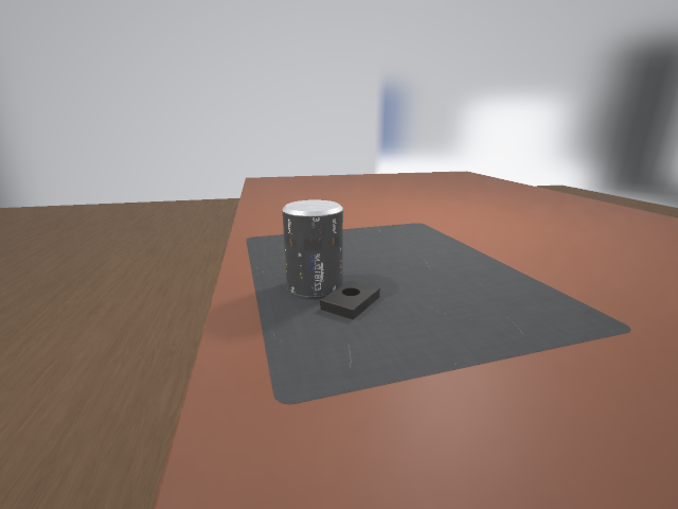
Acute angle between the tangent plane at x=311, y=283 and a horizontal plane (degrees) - 90 deg
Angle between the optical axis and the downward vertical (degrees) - 70 deg
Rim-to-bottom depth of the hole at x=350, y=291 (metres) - 0.010 m
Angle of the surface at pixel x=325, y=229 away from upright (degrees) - 0 deg
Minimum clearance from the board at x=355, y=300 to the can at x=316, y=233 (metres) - 0.004 m
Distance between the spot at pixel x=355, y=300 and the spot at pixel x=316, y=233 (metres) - 0.089 m
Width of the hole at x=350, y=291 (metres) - 0.022 m
